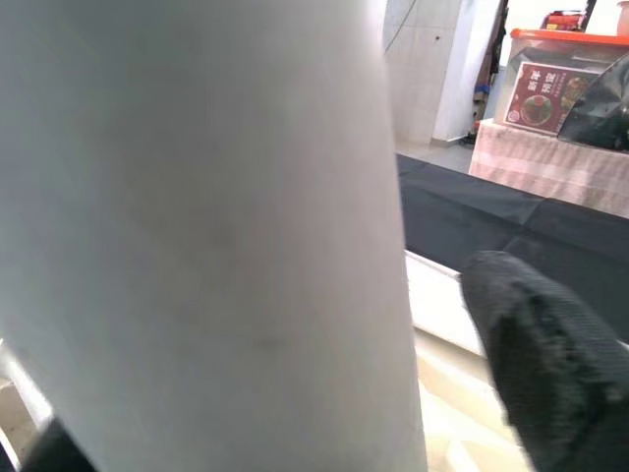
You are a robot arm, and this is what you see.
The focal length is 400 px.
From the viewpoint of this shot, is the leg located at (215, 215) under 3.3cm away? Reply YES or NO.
NO.

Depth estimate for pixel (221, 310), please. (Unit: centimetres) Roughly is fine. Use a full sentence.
Pixel (221, 310) sits 6cm from the camera.

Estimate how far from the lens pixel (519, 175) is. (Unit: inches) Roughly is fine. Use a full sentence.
Seen from the camera, pixel (519, 175) lies at a depth of 48in.

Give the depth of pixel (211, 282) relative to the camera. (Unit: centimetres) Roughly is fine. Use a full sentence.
From the viewpoint of this photo, pixel (211, 282) is 6cm away.

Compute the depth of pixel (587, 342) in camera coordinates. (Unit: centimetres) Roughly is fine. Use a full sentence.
From where the picture was taken, pixel (587, 342) is about 6cm away.

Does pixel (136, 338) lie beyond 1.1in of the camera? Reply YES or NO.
YES.

